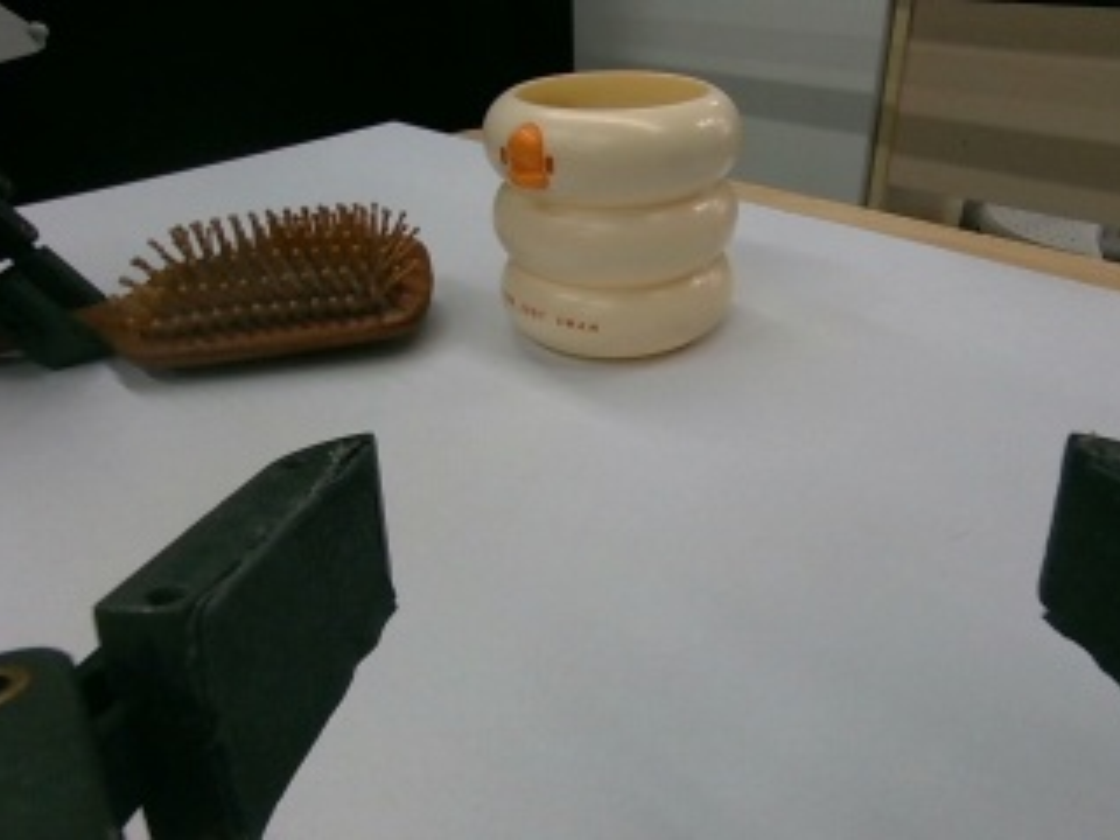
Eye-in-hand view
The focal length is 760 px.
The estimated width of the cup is 9.8 cm.
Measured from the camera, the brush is 32.4 cm away.
